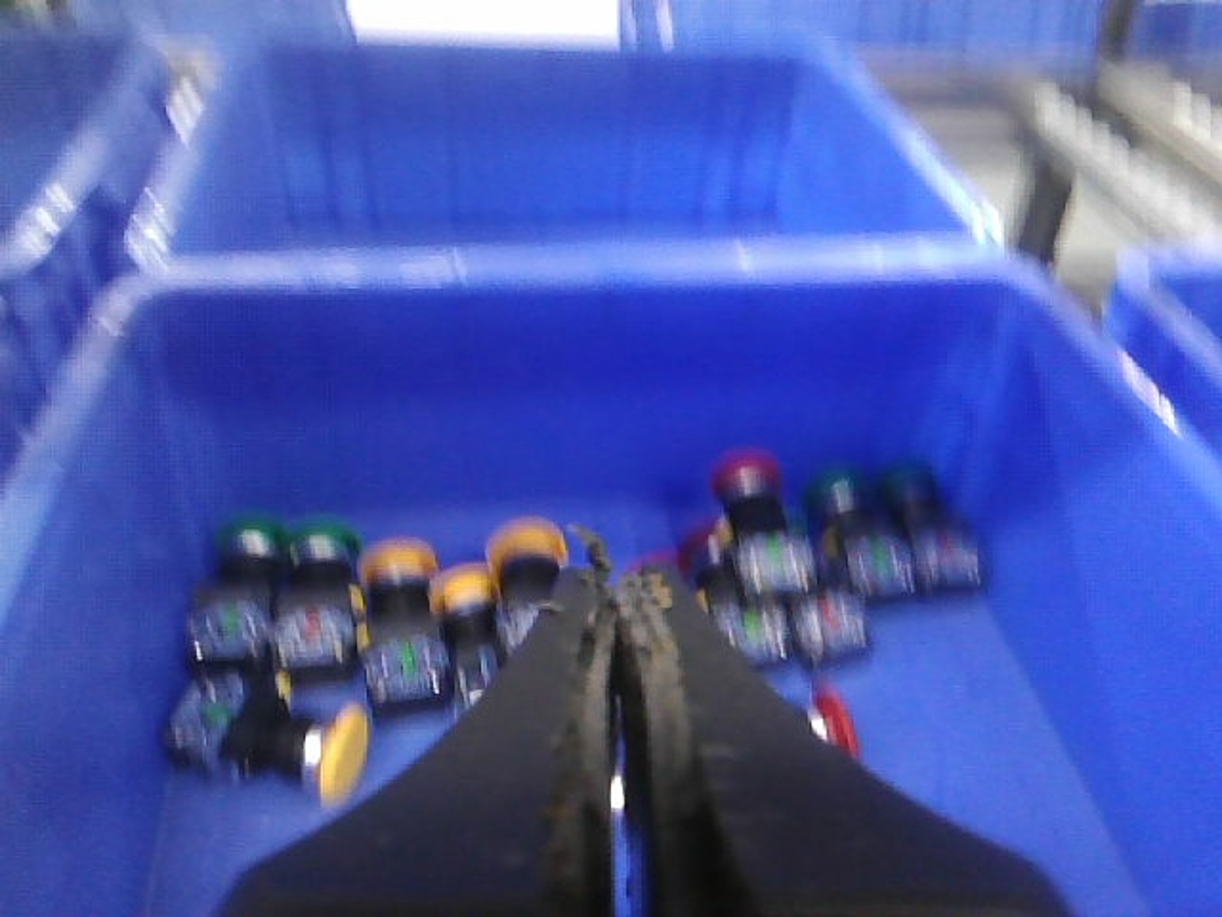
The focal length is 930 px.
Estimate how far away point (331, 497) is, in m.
0.492
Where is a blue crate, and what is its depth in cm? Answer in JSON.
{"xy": [371, 144], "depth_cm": 69.6}
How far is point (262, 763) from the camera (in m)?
0.390
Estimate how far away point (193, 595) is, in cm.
43.7
